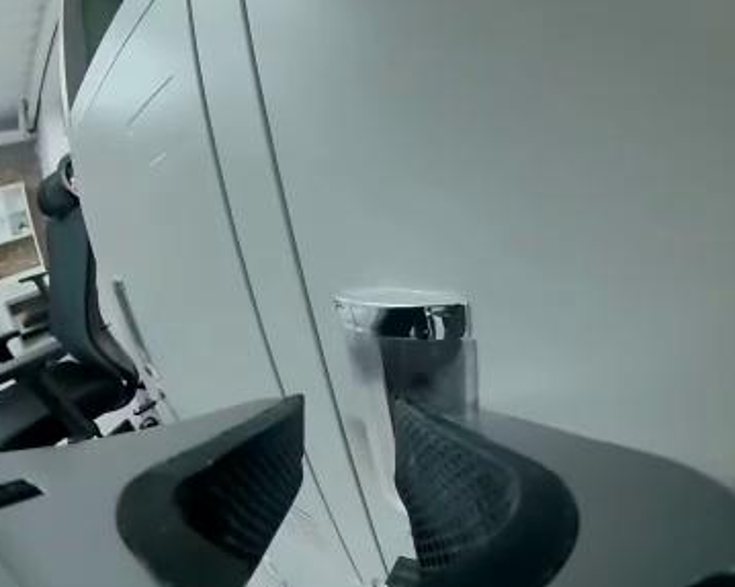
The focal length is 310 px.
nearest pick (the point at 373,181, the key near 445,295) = no key in this image
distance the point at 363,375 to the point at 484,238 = 2.5 inches
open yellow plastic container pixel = can't see any open yellow plastic container
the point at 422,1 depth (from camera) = 2.0 inches
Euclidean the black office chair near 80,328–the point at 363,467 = 40.0 inches
